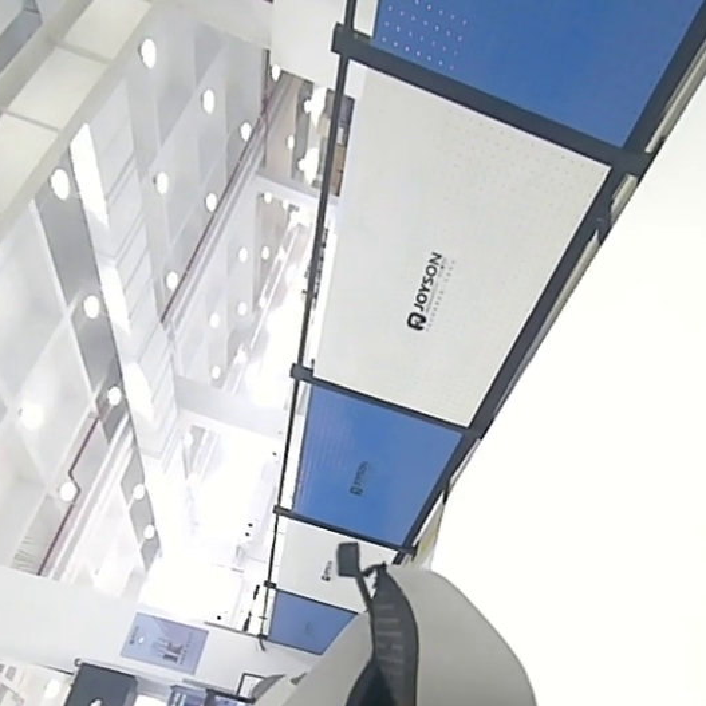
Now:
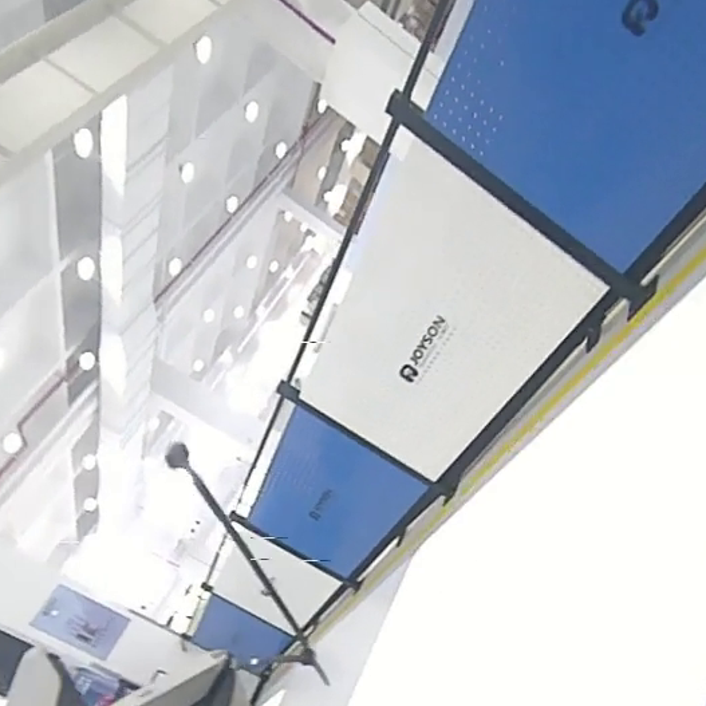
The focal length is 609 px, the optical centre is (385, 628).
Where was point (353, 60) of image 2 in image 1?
[295, 14]
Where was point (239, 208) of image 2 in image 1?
[219, 203]
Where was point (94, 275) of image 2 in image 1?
[100, 310]
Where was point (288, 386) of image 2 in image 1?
[301, 368]
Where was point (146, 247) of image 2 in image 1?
[141, 269]
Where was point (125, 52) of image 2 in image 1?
[76, 81]
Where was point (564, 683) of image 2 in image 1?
[606, 603]
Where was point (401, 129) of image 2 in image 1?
[351, 65]
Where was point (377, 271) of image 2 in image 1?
[363, 225]
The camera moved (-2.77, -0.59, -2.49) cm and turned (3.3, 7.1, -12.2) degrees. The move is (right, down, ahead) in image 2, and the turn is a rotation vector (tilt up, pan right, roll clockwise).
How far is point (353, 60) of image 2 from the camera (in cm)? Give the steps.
Match in image 1: (295, 14)
Lens distortion: too large to triangulate
Depth by eye ≈ 663.3 cm
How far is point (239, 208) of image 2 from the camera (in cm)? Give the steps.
Match in image 1: (219, 203)
Lens distortion: too large to triangulate
Depth by eye ≈ 716.2 cm
